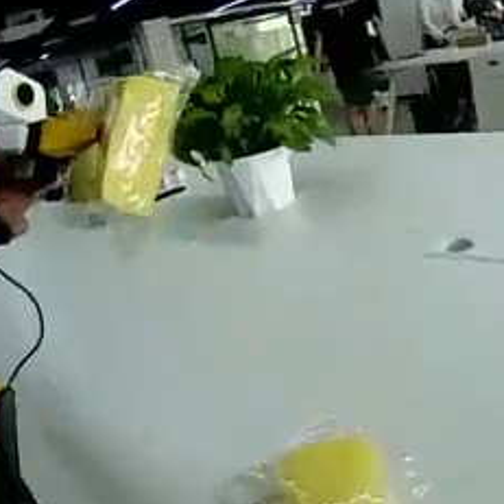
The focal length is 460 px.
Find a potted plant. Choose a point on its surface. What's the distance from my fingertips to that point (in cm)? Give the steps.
Where the fingertips would meet: pixel (324, 379), depth ~ 12.8 cm
Potted plant: pixel (256, 112), depth ~ 85.8 cm
Forward = object depth - fingertip depth = 85.8 - 12.8 = 73.0 cm
Right of the fingertips ~ -6.8 cm
Down from the fingertips ~ -20.4 cm
Distance = sqrt(forward**2 + right**2 + down**2) = sqrt(73.0**2 + (-6.8)**2 + (-20.4)**2) = 76.1 cm
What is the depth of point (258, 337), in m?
0.54
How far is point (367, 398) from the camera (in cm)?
39.7
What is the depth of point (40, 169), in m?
0.35
